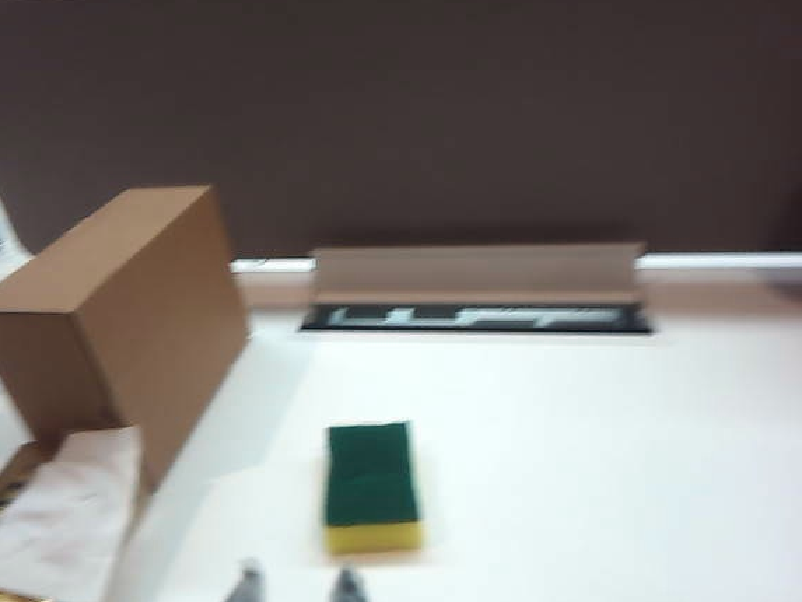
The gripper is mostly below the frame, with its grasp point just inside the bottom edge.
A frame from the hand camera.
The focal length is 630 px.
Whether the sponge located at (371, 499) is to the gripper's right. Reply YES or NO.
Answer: YES
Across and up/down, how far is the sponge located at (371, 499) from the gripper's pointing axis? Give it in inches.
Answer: right: 0.4 inches, down: 10.2 inches
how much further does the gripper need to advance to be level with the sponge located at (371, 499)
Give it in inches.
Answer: approx. 10.2 inches
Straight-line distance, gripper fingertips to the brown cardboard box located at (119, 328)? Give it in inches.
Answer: approx. 16.1 inches
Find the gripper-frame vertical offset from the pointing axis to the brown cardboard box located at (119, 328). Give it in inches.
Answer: down: 6.5 inches
